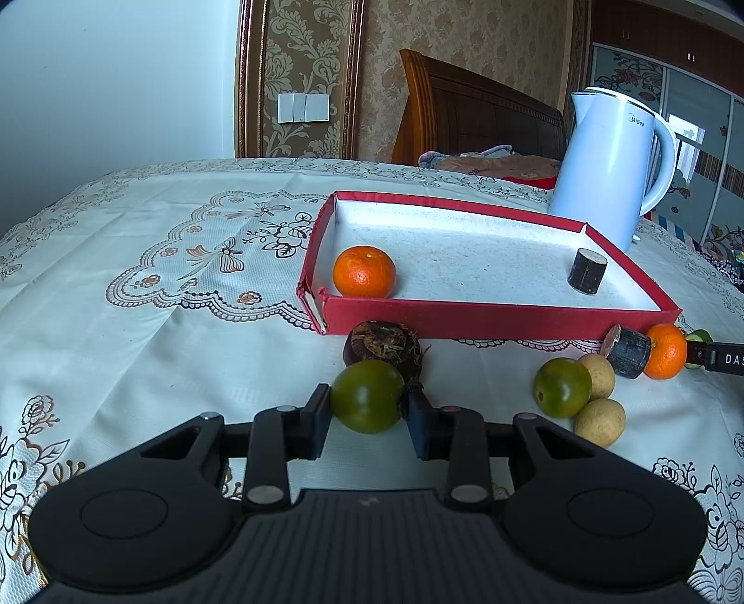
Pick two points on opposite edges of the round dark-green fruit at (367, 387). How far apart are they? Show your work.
Actual span: about 3.2 cm
Edge pixels: (362, 433), (371, 359)
Apparent span = sqrt((371 - 362)^2 + (433 - 359)^2) = 75 px
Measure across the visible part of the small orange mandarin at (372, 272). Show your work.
Actual span: about 4.3 cm
Edge pixels: (332, 272), (395, 272)
Apparent span = 395 - 332 = 63 px
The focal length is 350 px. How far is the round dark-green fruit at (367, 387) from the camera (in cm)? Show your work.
Distance from the camera = focal length * actual span / apparent span = 350 * 3.2 / 75 = 14.9 cm
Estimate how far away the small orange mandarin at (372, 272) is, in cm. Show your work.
Distance from the camera = focal length * actual span / apparent span = 350 * 4.3 / 63 = 23.9 cm
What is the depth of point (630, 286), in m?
0.29
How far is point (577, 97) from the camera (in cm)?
36.9
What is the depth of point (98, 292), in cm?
23.1
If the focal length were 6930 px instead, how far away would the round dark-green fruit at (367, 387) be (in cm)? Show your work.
Distance from the camera = focal length * actual span / apparent span = 6930 * 3.2 / 75 = 295.7 cm
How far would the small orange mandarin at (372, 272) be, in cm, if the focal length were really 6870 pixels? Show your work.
Distance from the camera = focal length * actual span / apparent span = 6870 * 4.3 / 63 = 468.9 cm
